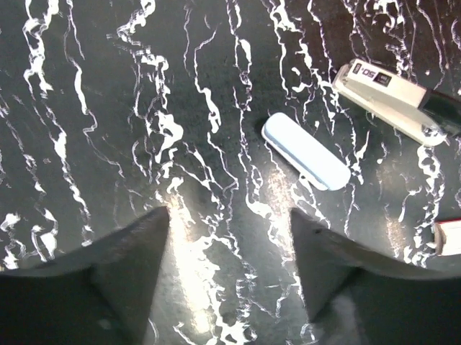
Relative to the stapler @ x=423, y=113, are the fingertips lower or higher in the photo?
Lower
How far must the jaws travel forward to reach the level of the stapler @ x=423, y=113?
Approx. 6.4 inches
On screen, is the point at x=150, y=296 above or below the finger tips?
Below
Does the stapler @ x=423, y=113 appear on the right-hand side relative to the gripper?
Yes
